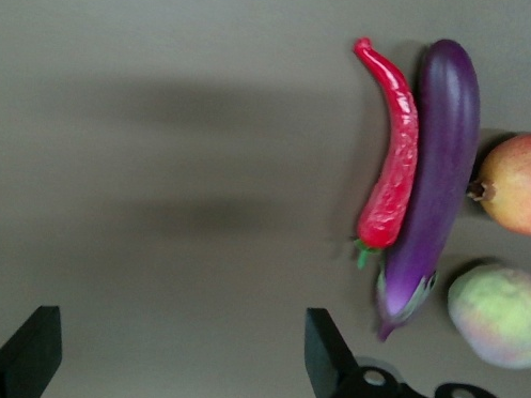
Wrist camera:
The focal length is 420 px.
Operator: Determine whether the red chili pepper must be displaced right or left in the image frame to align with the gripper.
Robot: left
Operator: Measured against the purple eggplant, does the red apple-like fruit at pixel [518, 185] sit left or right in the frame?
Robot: right
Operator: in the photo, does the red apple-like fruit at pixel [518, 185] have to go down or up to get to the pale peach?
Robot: down
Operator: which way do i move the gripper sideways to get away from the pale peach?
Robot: left
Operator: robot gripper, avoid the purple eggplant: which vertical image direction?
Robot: down
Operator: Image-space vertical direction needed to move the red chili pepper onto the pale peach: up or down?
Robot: down
